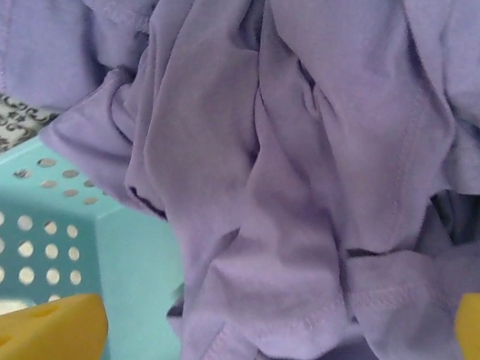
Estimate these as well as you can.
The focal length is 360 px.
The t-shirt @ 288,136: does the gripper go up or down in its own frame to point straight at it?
up
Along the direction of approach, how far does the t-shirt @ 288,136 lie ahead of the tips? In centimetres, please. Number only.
6.4
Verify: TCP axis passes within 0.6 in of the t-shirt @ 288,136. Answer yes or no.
No
